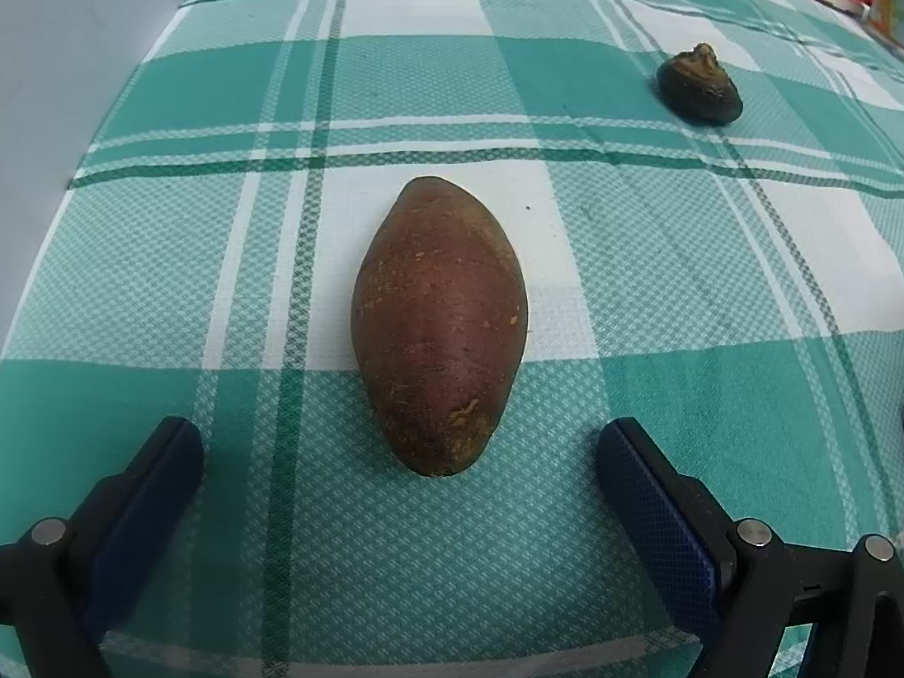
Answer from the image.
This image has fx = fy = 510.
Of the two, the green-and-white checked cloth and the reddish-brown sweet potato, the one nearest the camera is the reddish-brown sweet potato.
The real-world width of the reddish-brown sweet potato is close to 38 mm.
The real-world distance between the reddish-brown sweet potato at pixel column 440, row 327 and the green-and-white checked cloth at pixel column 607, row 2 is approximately 281 mm.
